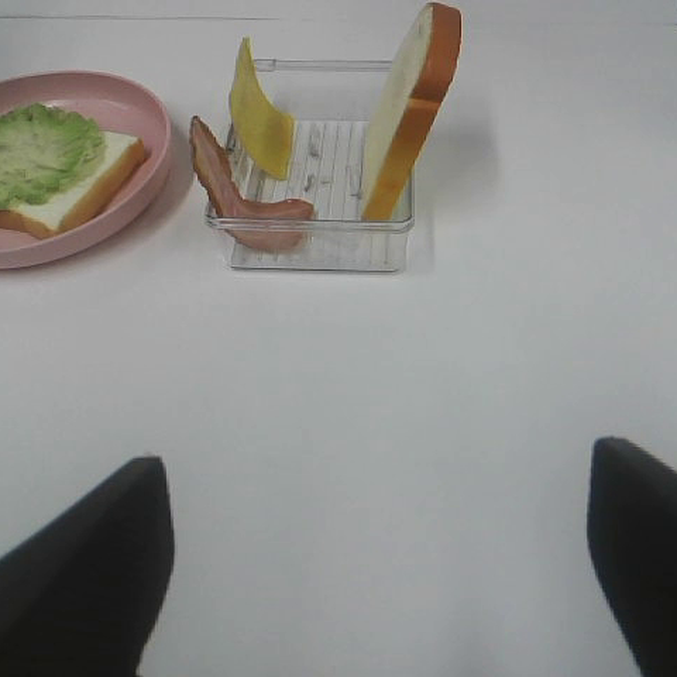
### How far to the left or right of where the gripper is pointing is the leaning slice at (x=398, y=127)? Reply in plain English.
25 mm right to line up with the leaning slice at (x=398, y=127).

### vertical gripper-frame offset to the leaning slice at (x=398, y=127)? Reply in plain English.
Roughly 23 mm up.

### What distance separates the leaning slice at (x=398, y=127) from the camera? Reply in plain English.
I'd say 439 mm.

